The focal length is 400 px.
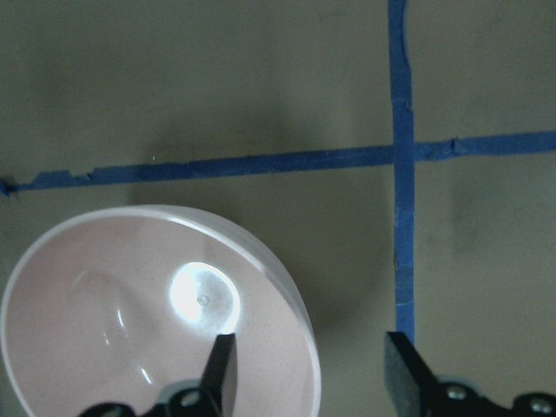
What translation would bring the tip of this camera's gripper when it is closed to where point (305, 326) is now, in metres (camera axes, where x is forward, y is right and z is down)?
(0.001, -0.002, -0.012)

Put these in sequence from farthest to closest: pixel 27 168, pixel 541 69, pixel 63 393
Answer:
1. pixel 27 168
2. pixel 63 393
3. pixel 541 69

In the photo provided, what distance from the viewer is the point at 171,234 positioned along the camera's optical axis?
229mm

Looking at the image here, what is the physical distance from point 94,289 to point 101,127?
3.59 inches

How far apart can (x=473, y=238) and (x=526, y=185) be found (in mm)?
36

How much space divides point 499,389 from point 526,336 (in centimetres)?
3.7

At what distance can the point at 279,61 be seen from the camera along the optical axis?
0.653 feet

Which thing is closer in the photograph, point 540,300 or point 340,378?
point 540,300

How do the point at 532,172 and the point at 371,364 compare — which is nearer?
the point at 532,172

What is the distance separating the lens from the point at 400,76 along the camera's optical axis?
0.193m

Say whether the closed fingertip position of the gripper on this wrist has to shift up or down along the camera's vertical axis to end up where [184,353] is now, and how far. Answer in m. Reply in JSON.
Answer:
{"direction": "down", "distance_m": 0.032}

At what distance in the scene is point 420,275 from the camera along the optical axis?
8.58 inches

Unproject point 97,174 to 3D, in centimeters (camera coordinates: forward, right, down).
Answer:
(23.0, -10.6, -1.8)

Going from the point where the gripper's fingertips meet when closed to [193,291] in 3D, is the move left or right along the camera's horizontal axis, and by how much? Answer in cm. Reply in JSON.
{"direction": "left", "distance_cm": 6.4}

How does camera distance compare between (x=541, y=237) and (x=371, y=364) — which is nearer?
(x=541, y=237)

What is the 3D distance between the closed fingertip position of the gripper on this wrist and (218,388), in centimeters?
5.3

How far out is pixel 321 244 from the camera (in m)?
0.221

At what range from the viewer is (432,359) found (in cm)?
23.0

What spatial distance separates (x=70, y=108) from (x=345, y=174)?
15.5 cm

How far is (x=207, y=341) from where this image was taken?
0.808 feet

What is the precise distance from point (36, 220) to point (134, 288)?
0.074m

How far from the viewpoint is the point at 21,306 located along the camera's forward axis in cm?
18.6

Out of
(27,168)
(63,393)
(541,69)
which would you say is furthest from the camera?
(27,168)

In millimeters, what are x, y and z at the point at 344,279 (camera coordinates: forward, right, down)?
(225, 34, 41)

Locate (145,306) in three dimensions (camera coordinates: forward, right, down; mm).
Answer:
(245, -84, 61)

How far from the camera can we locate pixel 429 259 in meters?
0.215

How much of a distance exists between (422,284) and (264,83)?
0.446ft
